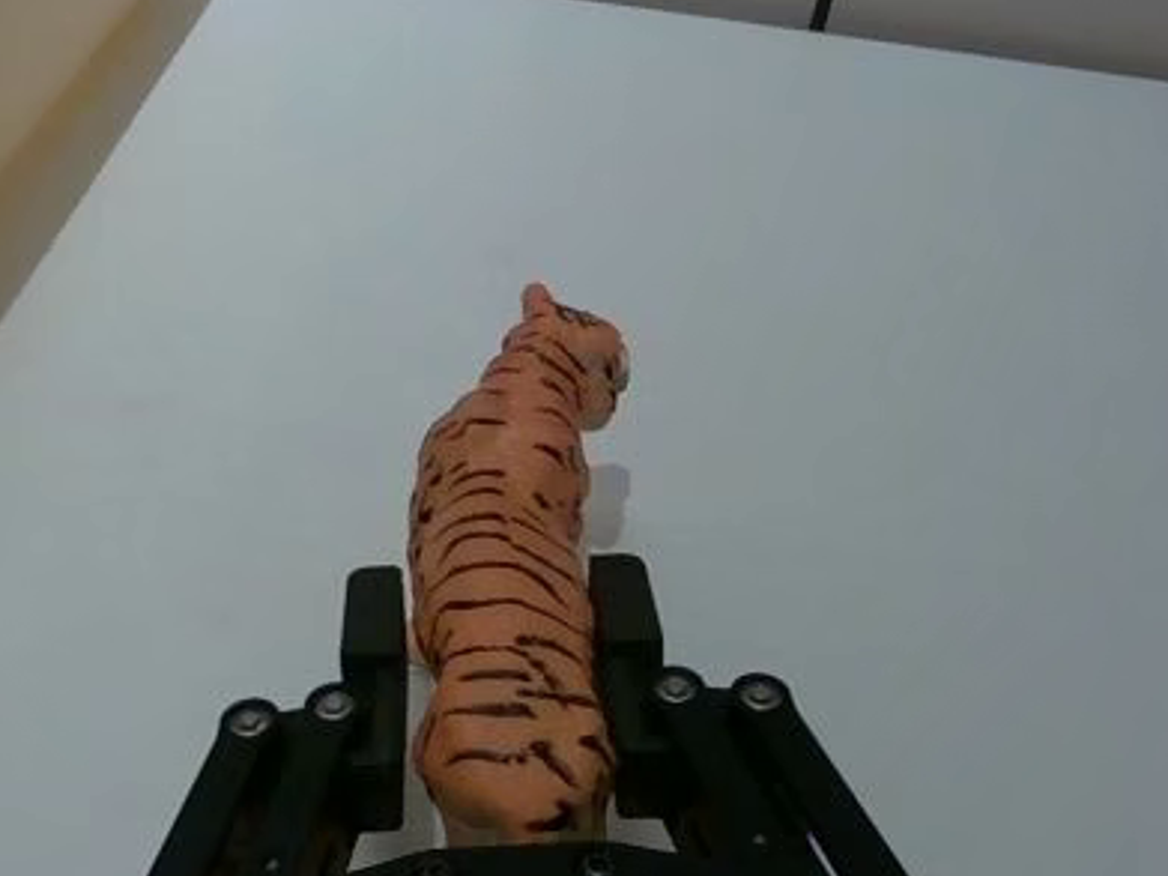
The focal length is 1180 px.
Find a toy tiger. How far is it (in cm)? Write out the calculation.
Location: (518, 560)
Edges: (407, 563), (586, 569)
Span in pixels = √((586 − 407)² + (569 − 563)²) = 179 px
True span ≈ 2.5 cm
Distance = focal length × true span / span in pixels = 1180 × 2.5 / 179 = 16.5 cm
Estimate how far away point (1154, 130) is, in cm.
34.1
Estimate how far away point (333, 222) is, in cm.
28.4
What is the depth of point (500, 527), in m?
0.161
